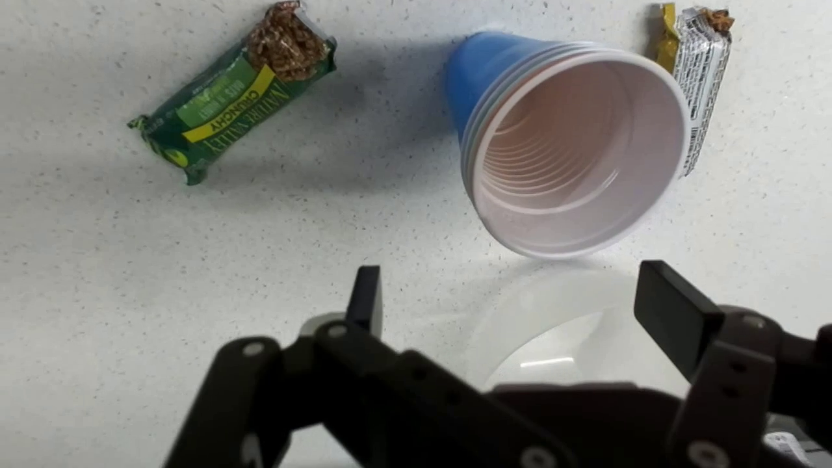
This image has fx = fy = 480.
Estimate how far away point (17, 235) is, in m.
0.322
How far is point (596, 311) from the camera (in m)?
0.424
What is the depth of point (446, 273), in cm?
39.5
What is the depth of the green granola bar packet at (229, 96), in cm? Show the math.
Physical size: about 12.0 cm
Edge pixels: (160, 155), (315, 26)
Apparent size = sqrt((315 - 160)^2 + (155 - 26)^2) = 202 px
Distance = focal length * physical size / apparent size = 480 * 12.0 / 202 = 28.5 cm
